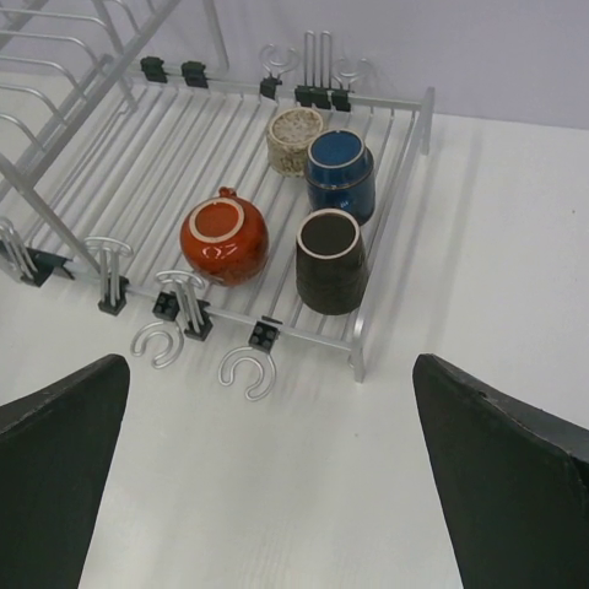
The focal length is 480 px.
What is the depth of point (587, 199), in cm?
50.7
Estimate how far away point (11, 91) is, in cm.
75.6
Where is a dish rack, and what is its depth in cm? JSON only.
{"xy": [101, 178], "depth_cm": 62.5}
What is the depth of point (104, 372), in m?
0.129
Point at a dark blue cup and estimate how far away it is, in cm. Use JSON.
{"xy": [340, 165], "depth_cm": 41.3}
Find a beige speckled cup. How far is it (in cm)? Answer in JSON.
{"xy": [295, 128], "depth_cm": 50.6}
